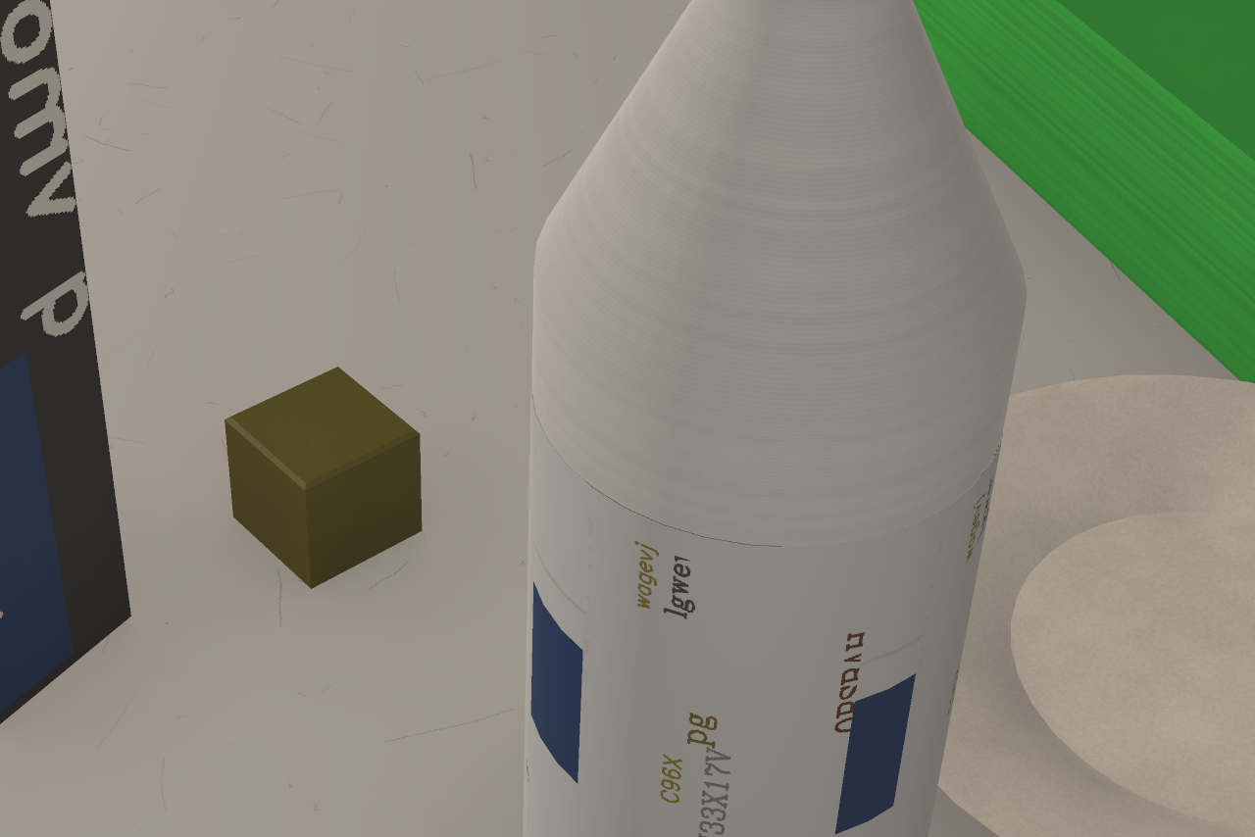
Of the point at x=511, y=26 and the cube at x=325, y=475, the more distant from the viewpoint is the point at x=511, y=26.
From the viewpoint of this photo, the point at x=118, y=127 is 60.2 centimetres away.
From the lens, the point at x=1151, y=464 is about 49.8 centimetres away.
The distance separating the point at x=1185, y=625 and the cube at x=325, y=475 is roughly 17.6 centimetres.
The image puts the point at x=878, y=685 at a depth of 32.3 centimetres.
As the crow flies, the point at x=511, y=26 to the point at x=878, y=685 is 36.6 centimetres.
